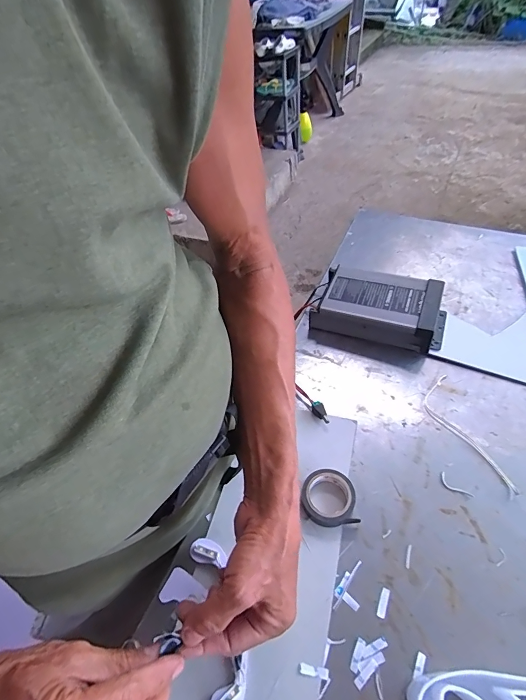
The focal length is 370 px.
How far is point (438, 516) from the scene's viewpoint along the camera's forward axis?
0.402 meters

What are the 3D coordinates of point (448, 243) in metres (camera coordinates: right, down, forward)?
(0.347, -0.199, 0.689)

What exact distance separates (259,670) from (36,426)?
0.295 meters

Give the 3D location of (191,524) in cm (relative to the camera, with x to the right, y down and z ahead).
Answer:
(-7.6, 18.6, 39.3)

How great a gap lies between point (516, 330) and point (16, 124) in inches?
24.85

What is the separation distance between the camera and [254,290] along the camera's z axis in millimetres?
349

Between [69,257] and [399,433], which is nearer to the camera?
[69,257]

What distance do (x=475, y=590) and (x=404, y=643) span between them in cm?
8.8

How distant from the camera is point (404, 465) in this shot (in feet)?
1.448

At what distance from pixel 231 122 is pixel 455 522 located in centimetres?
43.3

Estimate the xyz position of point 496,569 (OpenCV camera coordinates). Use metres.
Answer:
(0.232, 0.219, 0.366)

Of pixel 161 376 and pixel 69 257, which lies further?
pixel 161 376

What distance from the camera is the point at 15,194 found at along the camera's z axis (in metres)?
0.146

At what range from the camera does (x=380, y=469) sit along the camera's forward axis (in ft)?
1.438

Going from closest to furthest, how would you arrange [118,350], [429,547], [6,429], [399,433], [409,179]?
[6,429] → [118,350] → [429,547] → [399,433] → [409,179]

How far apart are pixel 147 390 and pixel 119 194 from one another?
4.68 inches

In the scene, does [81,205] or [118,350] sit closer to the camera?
[81,205]

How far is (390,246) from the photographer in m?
0.718

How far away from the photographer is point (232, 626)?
0.292 metres

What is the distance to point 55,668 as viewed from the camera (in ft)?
0.794

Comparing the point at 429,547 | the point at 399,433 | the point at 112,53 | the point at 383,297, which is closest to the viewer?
the point at 112,53

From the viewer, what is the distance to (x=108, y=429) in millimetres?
215

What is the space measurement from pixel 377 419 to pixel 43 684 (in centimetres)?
39.6
